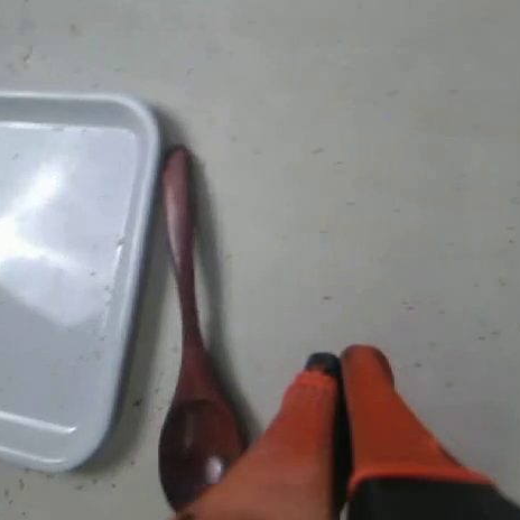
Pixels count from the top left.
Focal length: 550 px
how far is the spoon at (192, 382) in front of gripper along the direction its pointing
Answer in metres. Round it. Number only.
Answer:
0.12
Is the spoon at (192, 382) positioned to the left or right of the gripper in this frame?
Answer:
left
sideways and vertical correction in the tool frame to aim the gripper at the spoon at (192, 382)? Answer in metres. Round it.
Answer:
left 0.07, down 0.07
